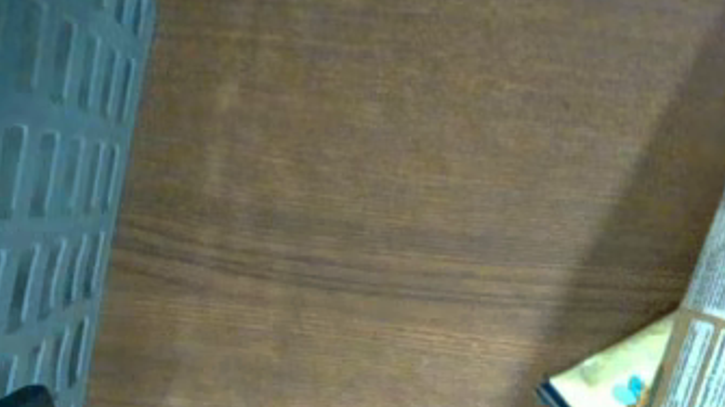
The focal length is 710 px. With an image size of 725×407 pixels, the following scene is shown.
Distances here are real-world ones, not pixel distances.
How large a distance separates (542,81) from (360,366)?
0.541ft

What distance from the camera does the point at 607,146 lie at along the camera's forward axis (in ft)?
1.102

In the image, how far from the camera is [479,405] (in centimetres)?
33.9

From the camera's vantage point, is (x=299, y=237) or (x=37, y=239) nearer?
(x=37, y=239)

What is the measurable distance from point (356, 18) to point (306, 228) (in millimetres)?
106

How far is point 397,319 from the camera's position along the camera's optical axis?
0.342m

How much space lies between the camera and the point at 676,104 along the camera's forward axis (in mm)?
333

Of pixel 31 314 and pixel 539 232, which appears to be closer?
pixel 31 314

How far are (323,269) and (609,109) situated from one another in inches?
6.31

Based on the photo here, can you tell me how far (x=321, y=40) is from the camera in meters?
0.347

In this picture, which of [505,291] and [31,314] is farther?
[505,291]

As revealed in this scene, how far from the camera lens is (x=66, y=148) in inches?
10.97

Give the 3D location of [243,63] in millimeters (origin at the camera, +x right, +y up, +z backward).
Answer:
(-58, 69, -350)

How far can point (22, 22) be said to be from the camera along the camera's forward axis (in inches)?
8.94

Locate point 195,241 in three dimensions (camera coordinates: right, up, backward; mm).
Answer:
(-80, -18, -351)

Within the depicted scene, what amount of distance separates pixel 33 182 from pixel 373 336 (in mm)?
166

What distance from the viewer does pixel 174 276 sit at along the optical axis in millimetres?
352

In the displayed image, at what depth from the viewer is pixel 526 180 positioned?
0.338 metres

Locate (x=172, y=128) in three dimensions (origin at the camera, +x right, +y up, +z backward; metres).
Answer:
(-0.093, 0.037, -0.353)

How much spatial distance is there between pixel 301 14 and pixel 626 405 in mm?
248

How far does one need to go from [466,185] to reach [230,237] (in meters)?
0.118
